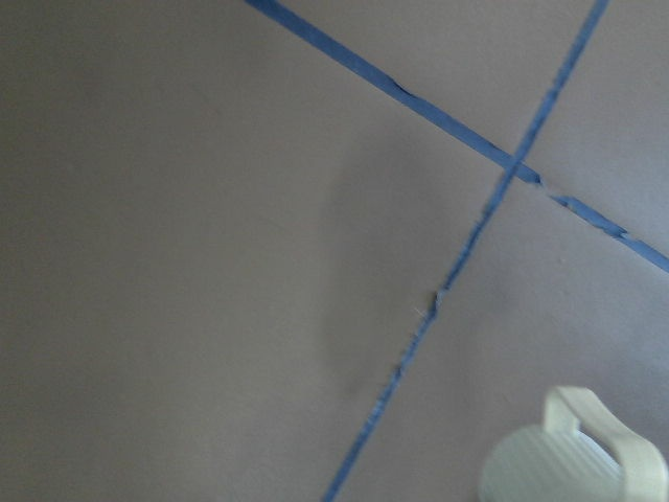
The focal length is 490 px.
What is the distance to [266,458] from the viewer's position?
14.78 inches

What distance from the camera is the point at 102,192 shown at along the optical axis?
0.30 meters

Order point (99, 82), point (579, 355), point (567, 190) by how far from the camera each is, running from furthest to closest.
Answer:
point (579, 355) → point (567, 190) → point (99, 82)

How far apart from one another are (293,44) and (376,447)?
0.31 meters

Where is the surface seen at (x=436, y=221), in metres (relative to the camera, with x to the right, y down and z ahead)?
(0.074, -0.024, 0.353)

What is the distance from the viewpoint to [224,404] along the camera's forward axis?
35.5 cm

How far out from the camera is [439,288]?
0.37 meters

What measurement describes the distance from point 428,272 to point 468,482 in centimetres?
20.6

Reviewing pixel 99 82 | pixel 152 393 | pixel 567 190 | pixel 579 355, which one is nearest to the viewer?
pixel 99 82

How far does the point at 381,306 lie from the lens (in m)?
0.36

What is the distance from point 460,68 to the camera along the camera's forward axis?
32.5 centimetres

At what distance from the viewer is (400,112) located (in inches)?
12.77

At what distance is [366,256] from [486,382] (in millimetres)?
158

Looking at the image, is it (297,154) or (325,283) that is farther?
(325,283)

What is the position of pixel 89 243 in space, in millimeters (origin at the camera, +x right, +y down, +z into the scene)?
(-153, -7, 303)

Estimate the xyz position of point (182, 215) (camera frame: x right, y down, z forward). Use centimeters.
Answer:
(-9.8, -2.4, 31.1)

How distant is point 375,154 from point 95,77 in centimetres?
17.5

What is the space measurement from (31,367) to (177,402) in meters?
0.10

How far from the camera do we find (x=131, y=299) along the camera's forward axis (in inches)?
12.56

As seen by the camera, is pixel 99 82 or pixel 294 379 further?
pixel 294 379

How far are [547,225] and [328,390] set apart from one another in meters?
0.21

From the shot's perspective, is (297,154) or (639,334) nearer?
(297,154)

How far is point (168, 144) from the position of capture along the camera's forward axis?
29.7 centimetres
